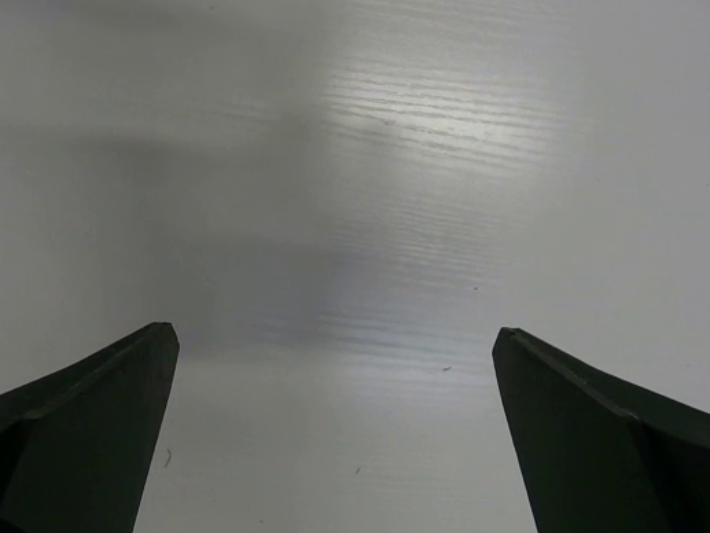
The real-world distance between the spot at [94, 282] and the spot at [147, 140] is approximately 64 mm.
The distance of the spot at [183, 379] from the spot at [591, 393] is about 189 mm.
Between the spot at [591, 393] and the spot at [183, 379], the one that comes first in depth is the spot at [591, 393].
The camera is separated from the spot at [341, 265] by 230 mm.
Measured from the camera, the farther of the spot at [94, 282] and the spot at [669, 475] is the spot at [94, 282].
